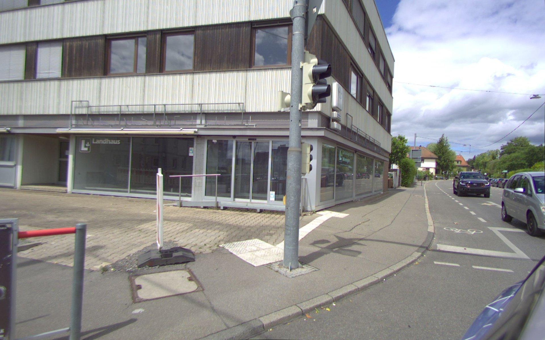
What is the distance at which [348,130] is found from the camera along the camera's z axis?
12084mm

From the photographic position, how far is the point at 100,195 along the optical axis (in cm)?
1069

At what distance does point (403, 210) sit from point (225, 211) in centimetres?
685

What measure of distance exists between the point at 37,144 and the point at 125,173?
12.3ft

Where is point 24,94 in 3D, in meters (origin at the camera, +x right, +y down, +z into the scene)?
(-10.33, -2.93, 11.89)

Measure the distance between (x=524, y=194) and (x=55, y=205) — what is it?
13258mm

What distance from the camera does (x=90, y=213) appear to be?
7144 millimetres

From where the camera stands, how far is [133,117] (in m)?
10.6

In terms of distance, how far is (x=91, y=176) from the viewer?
12151 mm

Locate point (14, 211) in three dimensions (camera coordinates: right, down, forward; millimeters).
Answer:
(-6441, 1087, 7130)

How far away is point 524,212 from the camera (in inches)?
308

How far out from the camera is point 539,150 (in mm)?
54477

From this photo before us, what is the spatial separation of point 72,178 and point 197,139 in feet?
18.8

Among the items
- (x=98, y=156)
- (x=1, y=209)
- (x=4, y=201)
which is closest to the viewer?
(x=1, y=209)

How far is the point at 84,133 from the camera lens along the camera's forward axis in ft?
35.4

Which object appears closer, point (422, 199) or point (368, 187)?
point (422, 199)

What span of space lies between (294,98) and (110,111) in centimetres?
927

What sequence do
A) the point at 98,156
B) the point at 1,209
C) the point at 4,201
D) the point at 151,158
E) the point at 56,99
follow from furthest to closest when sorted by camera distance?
the point at 151,158 > the point at 98,156 > the point at 56,99 > the point at 4,201 > the point at 1,209

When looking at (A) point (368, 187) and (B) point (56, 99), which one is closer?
(B) point (56, 99)

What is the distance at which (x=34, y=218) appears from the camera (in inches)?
252

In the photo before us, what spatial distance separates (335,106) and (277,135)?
2.31 m

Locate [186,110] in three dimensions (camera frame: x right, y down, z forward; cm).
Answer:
(-291, -193, 1000)
